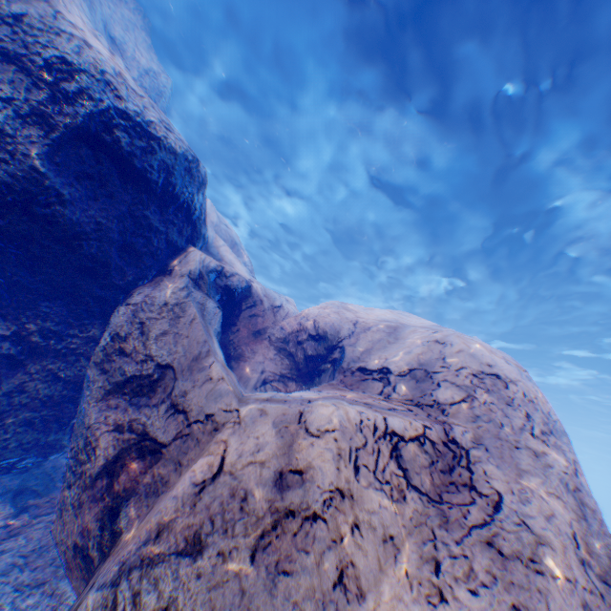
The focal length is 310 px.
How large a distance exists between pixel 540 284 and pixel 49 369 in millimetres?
17113

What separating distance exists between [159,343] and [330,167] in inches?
396

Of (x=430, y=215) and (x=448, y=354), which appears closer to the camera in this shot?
(x=448, y=354)

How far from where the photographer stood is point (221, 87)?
1009cm

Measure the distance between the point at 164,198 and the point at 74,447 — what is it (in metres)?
3.29

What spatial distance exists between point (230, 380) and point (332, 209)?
1154cm

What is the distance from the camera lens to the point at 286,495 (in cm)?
239

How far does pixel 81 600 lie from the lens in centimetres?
211

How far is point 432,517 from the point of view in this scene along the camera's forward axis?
102 inches

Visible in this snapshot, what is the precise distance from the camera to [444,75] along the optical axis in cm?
774

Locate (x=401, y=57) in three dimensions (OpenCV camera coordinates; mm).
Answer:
(2416, -6237, 7691)

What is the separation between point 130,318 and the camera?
3.91 meters

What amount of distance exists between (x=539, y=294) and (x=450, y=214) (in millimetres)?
6743

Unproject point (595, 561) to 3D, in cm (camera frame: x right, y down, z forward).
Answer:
(231, 204, 243)

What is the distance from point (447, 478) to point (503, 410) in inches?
48.6

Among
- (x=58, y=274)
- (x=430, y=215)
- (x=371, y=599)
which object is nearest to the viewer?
(x=371, y=599)

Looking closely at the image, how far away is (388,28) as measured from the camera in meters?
7.25

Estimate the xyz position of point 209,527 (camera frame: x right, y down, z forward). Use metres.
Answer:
(-0.71, 1.63, 2.25)

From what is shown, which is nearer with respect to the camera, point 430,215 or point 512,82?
point 512,82

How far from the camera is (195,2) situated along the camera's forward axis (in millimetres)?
8094

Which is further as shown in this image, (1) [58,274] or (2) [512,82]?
(2) [512,82]

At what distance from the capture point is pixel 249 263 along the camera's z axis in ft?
29.5

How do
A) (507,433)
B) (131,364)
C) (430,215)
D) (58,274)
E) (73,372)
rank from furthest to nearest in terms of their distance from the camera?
(430,215) > (73,372) > (58,274) > (131,364) > (507,433)
